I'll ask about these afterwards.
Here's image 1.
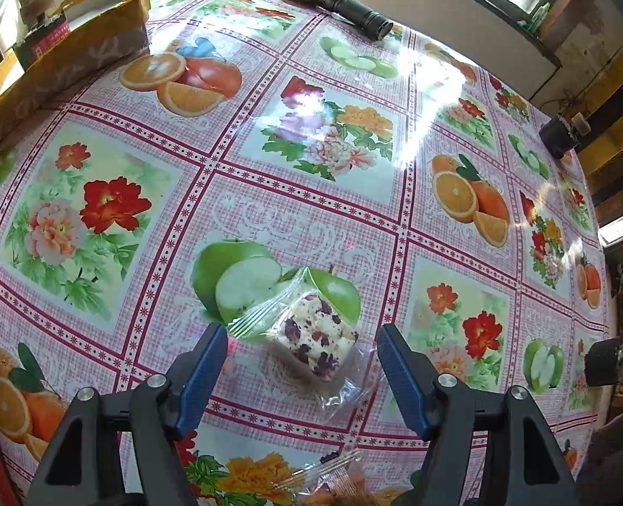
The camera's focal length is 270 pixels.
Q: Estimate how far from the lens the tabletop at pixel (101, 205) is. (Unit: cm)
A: That's 11.0 cm.
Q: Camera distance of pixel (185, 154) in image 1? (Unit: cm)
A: Looks like 13.6 cm.
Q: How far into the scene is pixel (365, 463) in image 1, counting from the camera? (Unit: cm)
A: Maybe 11.1 cm.
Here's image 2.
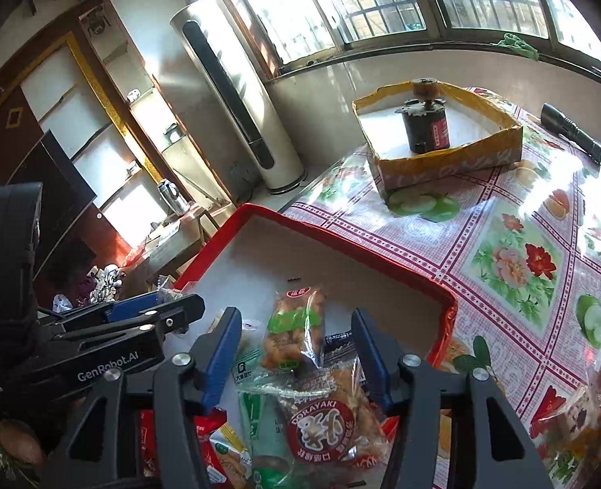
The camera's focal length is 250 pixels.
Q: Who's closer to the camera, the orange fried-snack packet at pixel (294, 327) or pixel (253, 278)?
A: The closer one is the orange fried-snack packet at pixel (294, 327).
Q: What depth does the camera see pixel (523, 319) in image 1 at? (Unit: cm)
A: About 16.1 cm.
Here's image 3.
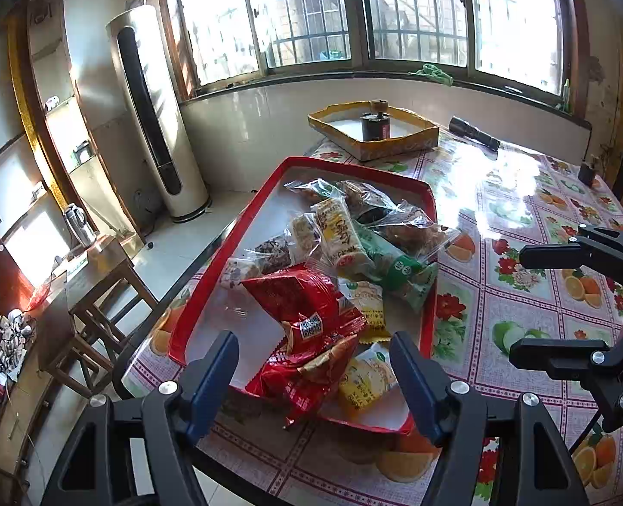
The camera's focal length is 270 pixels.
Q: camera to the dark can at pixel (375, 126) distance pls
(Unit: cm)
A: Estimated at 45.6 cm.
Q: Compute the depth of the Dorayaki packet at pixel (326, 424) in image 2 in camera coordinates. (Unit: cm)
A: Somewhere near 8.9 cm.
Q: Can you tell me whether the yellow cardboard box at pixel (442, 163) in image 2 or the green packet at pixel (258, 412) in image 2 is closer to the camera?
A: Closer: the green packet
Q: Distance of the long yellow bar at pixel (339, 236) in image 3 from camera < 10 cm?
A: nope
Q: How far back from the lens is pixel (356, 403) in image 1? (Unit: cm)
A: 12.1 cm or so.
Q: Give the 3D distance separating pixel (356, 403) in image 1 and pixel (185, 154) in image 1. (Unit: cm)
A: 16.6 cm
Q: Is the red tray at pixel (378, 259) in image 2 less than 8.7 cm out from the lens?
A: nope
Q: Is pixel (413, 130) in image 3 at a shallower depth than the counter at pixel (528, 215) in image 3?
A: nope
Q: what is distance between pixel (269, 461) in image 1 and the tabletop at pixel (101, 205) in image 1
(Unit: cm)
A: Best guess: 16.0 cm.
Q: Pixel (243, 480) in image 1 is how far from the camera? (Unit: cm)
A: About 9.7 cm.
